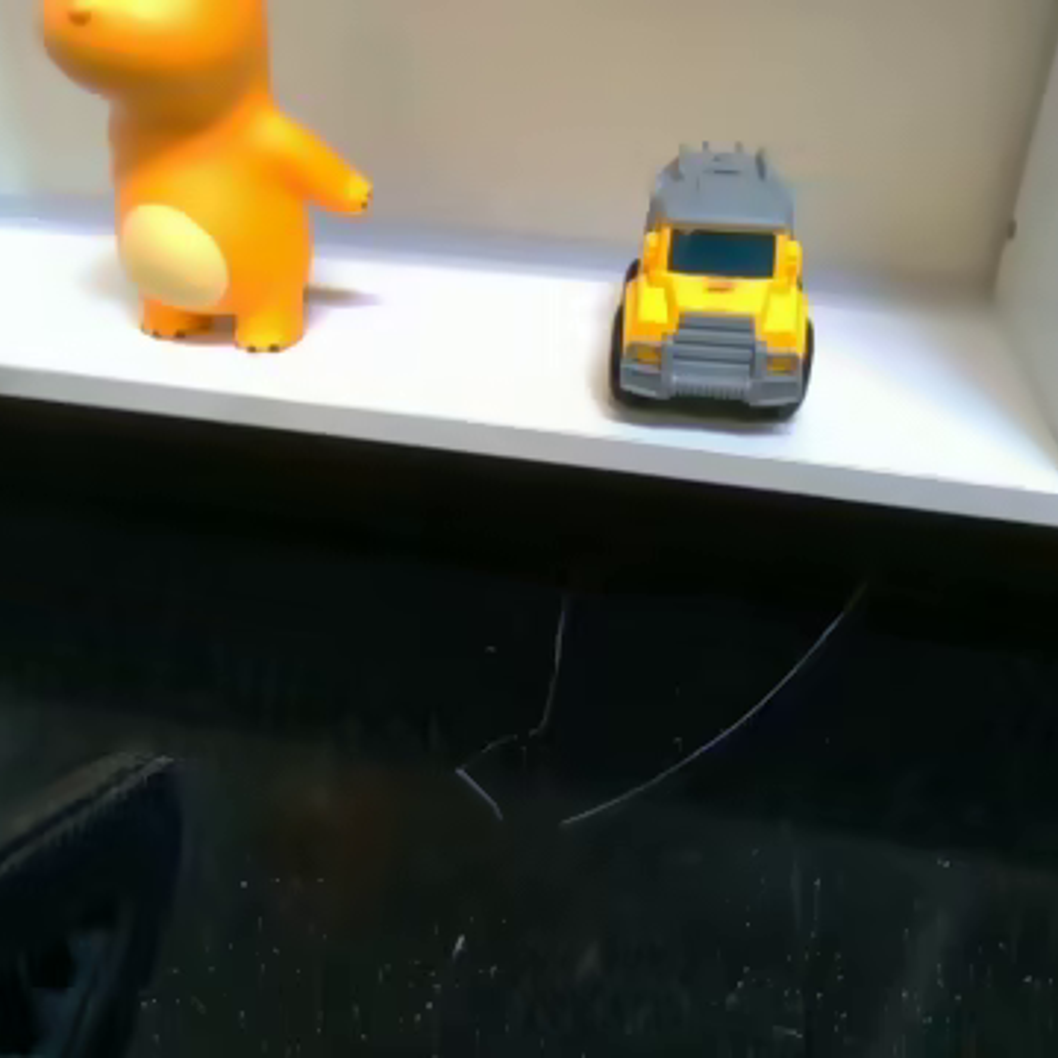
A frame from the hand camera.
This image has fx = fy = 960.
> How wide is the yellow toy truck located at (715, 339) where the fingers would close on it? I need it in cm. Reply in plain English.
I'd say 5.3 centimeters.
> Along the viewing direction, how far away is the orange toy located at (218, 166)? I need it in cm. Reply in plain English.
It's about 30.8 centimeters away.
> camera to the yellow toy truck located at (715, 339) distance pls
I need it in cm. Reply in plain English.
28.4 centimeters, roughly.
